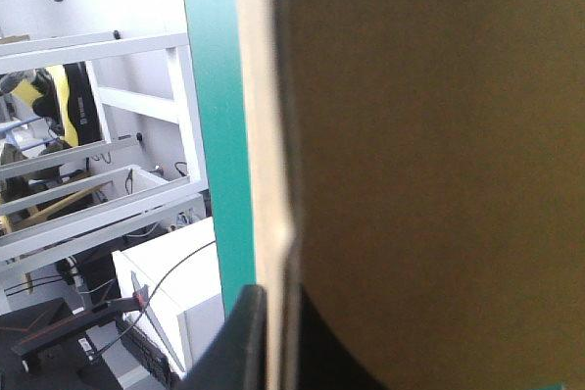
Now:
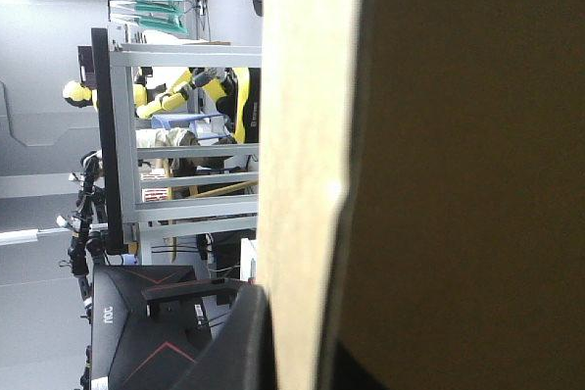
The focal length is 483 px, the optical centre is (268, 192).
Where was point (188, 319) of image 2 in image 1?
[77, 359]
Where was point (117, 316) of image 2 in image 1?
out of view
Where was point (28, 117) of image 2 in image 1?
out of view
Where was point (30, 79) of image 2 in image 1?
out of view
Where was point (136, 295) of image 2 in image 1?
[5, 353]
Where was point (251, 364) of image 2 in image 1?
on the gripper
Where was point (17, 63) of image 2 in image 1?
out of view
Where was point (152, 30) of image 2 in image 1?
out of view
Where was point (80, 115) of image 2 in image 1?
out of view
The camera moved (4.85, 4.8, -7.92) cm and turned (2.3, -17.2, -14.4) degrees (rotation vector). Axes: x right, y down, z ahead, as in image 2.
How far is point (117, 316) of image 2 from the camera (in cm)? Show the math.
Match in image 1: out of view, so can't triangulate
Depth ≈ 230.1 cm
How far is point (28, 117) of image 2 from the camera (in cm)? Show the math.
Match in image 1: out of view, so can't triangulate
Depth ≈ 438.6 cm
